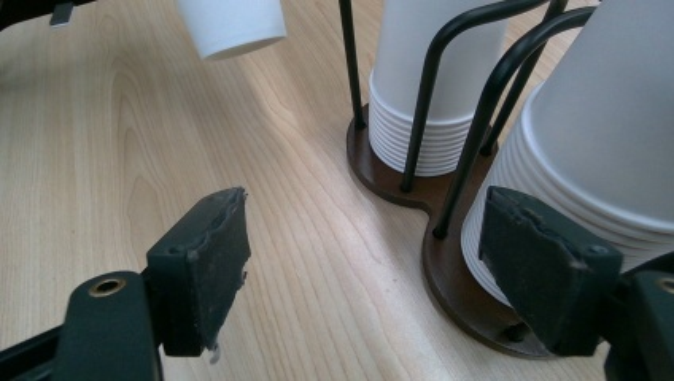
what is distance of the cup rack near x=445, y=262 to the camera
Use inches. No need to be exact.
8

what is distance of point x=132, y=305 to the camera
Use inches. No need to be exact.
2

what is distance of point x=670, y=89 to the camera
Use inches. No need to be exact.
3

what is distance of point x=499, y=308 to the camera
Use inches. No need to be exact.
7

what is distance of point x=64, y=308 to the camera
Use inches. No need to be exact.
8

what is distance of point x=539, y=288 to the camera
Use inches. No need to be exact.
3

